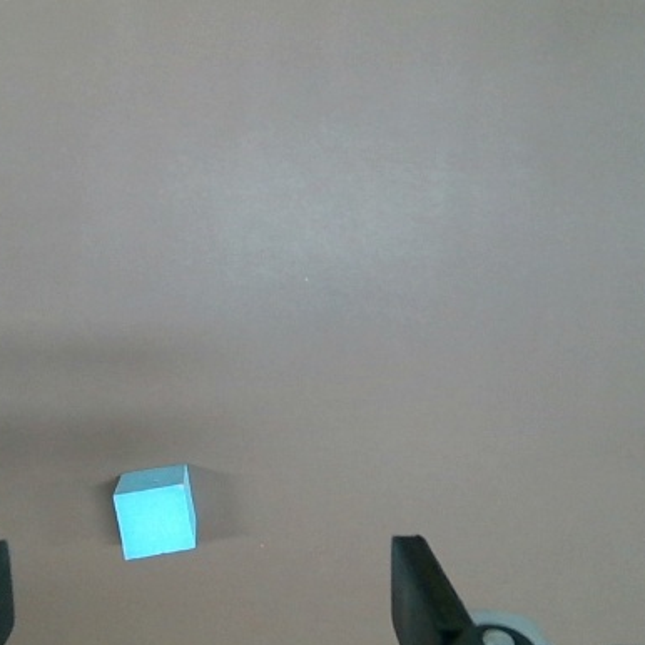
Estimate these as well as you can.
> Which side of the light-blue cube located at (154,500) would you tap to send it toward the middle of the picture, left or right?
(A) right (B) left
(B) left
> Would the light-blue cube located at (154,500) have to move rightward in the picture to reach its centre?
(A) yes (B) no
(A) yes
